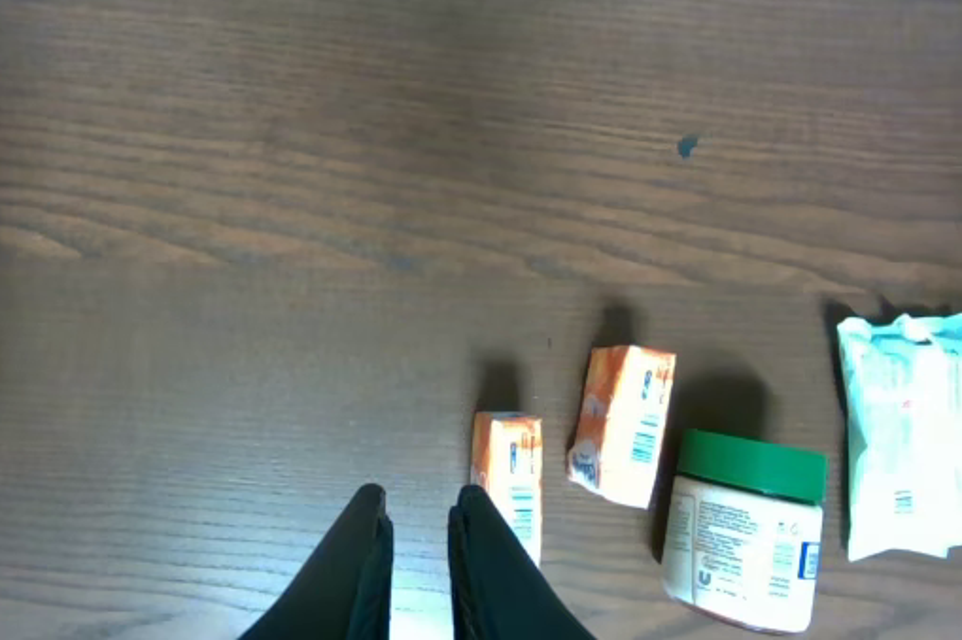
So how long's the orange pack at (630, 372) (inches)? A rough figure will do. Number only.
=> 3
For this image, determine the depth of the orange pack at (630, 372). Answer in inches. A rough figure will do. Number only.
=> 12
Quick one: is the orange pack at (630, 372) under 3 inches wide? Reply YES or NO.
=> YES.
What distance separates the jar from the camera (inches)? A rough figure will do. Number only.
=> 11
